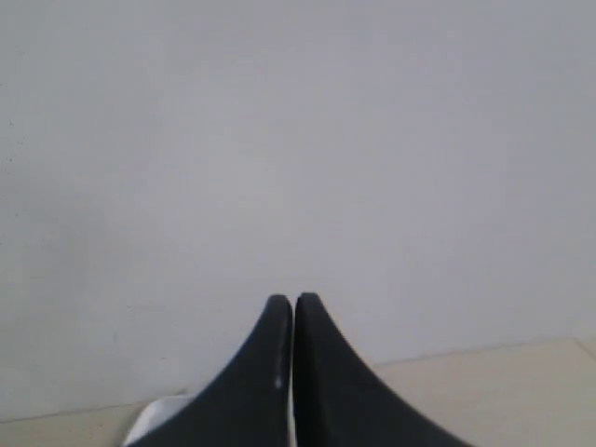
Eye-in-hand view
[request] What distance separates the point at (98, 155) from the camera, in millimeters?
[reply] 560
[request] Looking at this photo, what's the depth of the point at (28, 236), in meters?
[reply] 0.600
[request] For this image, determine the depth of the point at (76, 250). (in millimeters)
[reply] 607
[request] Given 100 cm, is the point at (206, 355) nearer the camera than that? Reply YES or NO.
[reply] YES.
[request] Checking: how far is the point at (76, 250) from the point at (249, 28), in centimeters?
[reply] 36.1
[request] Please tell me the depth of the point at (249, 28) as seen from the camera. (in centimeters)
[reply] 50.3
